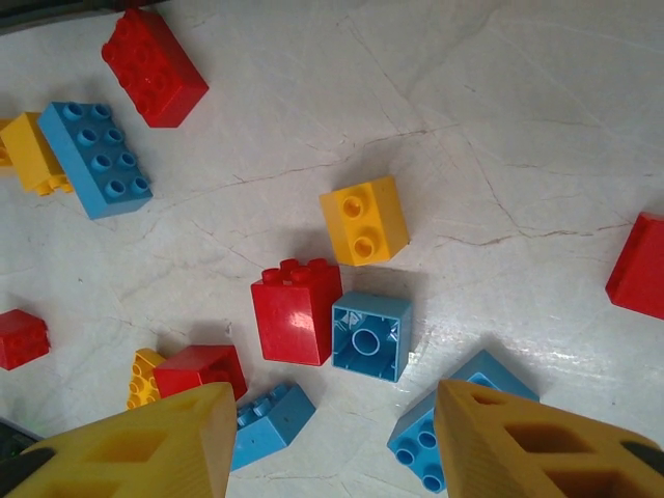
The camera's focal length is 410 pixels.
1. The small blue brick at (86, 142) stays put; if you carried the yellow brick at (367, 230) there, would you move it right or left across the image?
left
2. Considering only vertical motion in the image, which direction moves the gripper away from the small blue brick at (86, 142)?
down
3. To drag the small blue brick at (86, 142) across to the yellow brick at (367, 230), does it go up or down in the image?
down
